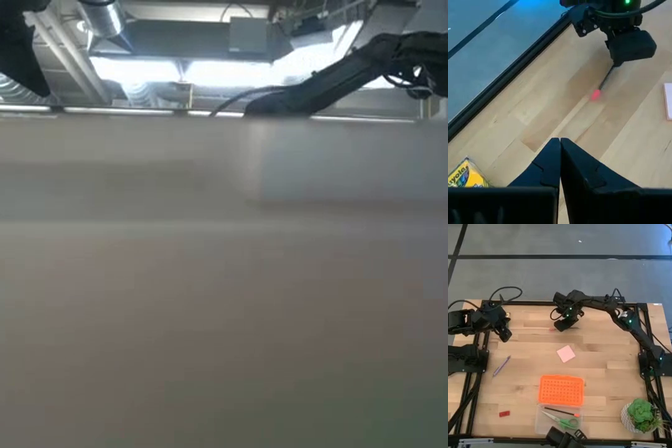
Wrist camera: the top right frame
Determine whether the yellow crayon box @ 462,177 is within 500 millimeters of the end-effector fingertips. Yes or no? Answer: yes
